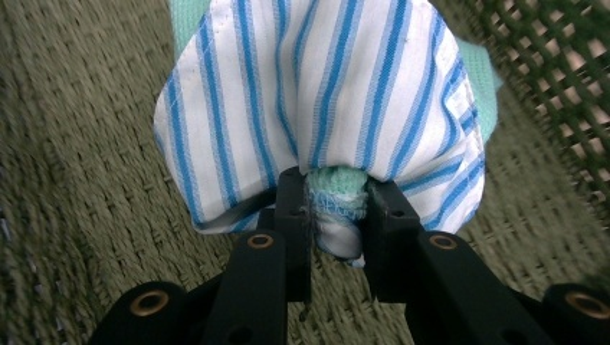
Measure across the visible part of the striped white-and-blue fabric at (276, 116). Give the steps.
Real size ≈ 9.9 cm
Endpoints: (156, 116), (476, 116)
Size in pixels = 476 - 156 = 320 px
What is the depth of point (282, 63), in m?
0.092
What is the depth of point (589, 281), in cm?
16.3
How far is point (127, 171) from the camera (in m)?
0.167
